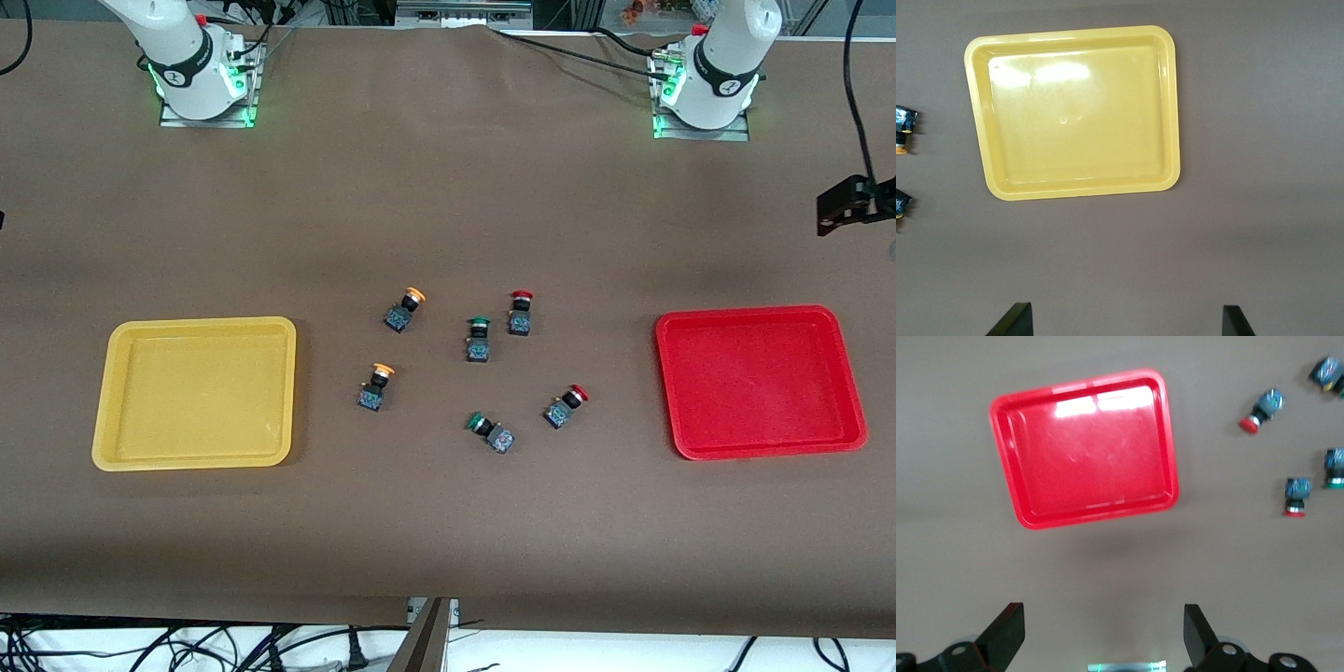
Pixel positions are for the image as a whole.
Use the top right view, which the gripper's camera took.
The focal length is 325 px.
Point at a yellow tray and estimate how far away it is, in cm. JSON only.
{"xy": [1079, 108], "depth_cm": 55.5}
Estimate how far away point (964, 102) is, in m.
0.550
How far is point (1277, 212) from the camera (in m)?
0.603
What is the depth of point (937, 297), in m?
0.633
